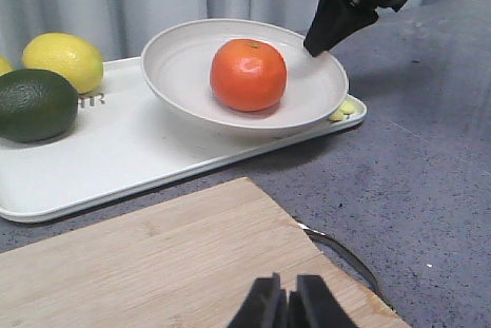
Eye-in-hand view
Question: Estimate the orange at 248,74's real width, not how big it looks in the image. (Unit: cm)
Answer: It measures about 7.2 cm.

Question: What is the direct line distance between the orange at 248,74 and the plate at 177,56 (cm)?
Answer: My estimate is 9.9 cm.

